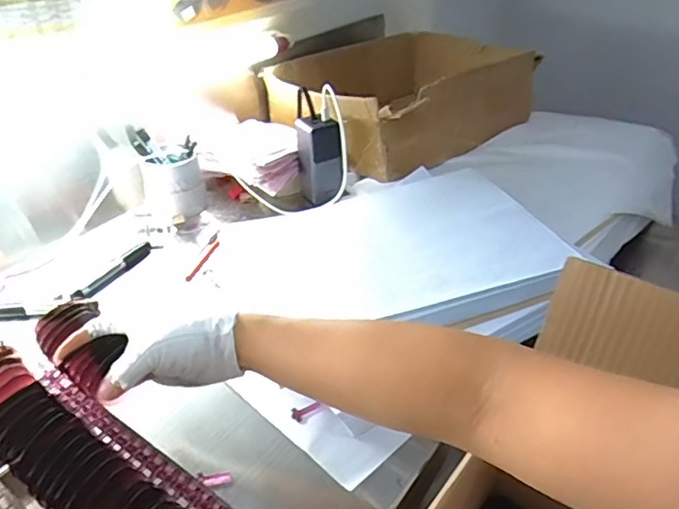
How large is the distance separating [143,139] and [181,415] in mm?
471

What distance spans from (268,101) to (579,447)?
35.06 inches

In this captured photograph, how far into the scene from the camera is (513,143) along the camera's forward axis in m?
0.995

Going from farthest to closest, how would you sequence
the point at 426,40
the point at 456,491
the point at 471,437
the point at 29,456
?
the point at 426,40, the point at 456,491, the point at 29,456, the point at 471,437

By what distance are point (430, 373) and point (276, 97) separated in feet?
2.539

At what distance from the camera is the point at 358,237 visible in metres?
0.740

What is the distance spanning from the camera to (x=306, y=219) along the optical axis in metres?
0.779

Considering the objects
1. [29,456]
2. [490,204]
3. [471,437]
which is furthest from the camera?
[490,204]

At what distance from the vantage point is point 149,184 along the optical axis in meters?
0.852

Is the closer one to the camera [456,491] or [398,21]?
[456,491]

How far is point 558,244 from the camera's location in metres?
0.668

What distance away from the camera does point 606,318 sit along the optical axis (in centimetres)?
43.4

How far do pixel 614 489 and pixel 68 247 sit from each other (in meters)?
0.745

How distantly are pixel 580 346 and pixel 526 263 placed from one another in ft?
0.689

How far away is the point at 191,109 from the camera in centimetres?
94.1

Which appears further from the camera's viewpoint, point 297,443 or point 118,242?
point 118,242

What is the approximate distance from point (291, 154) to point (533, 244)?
386mm

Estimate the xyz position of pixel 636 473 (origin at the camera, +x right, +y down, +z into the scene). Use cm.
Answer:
(13.4, 9.9, 25.1)

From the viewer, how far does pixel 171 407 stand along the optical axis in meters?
0.558

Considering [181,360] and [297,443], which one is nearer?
[181,360]

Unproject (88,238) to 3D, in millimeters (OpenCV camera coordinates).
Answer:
(-370, -24, 817)

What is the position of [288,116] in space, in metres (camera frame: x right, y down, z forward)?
(-0.093, -0.255, 1.021)

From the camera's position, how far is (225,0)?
920 mm
